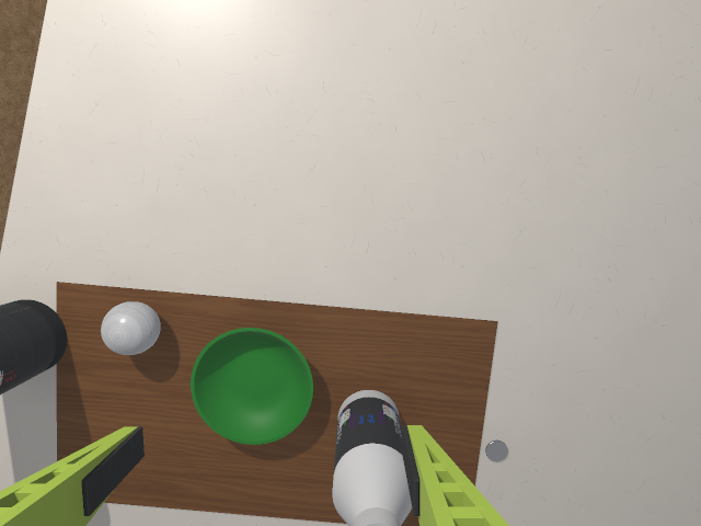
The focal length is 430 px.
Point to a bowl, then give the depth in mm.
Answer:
(252,386), 391 mm

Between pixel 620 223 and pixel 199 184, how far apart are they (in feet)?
1.208

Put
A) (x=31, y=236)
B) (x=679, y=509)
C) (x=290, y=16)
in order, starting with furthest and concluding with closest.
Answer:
1. (x=679, y=509)
2. (x=31, y=236)
3. (x=290, y=16)

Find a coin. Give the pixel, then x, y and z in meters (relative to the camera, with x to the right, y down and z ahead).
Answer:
(496, 450), at (0.137, 0.176, 0.401)

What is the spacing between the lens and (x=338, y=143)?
367 mm

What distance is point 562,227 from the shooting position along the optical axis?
37.5 centimetres

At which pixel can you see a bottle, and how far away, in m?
(370, 462), 0.287 m

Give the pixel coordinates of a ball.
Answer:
(130, 328)

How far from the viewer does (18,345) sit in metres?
0.335

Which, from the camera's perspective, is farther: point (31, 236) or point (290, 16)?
point (31, 236)

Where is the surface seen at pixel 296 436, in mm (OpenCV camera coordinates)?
(-51, 163, 402)

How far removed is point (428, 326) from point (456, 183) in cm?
12.8

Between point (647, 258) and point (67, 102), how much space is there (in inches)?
20.48

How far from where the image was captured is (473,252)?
0.379 m

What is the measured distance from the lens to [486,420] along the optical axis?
399 mm

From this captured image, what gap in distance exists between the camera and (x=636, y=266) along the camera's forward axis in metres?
0.379

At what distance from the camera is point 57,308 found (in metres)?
0.387

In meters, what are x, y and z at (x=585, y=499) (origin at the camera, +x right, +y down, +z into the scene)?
(0.224, 0.225, 0.409)

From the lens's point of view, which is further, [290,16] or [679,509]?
[679,509]

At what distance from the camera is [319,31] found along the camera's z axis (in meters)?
0.355

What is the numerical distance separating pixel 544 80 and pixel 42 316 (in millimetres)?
474
